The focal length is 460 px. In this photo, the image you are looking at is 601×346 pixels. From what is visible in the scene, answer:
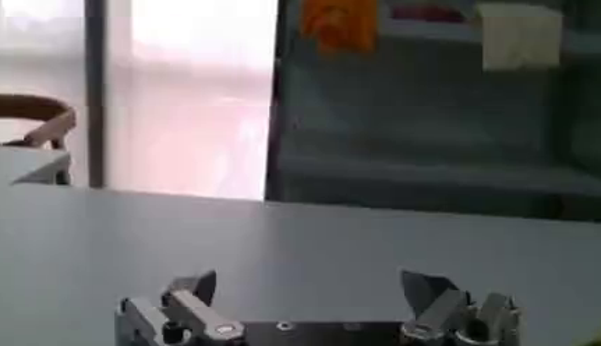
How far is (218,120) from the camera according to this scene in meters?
1.75

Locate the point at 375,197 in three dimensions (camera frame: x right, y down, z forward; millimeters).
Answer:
(253, 82, 1573)

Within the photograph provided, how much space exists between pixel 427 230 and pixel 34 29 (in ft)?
5.68

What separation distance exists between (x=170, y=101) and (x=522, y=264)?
1.48 meters

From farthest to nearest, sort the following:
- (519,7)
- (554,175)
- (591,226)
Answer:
(554,175)
(519,7)
(591,226)

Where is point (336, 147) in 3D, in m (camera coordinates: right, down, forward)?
(0.104, -0.075, 1.346)

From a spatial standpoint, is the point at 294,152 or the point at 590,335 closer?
the point at 590,335

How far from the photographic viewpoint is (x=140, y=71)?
171.8 centimetres

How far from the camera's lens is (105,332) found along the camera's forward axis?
0.33 m

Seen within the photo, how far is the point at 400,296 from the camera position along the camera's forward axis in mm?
426

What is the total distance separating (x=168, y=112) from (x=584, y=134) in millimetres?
1412

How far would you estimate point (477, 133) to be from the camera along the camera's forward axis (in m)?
1.58

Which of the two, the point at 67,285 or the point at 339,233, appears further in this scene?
the point at 339,233

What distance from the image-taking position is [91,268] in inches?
16.56

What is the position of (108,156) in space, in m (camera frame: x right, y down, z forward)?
(-0.765, -0.064, 1.794)

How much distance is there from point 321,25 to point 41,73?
124.0 centimetres

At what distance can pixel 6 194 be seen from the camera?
0.58m

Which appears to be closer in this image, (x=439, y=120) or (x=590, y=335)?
(x=590, y=335)

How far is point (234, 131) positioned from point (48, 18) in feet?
2.71

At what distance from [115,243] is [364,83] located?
117.3cm

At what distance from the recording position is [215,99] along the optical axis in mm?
1731

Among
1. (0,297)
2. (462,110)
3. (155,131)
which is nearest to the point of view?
(0,297)

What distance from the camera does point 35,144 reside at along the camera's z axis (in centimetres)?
129.8
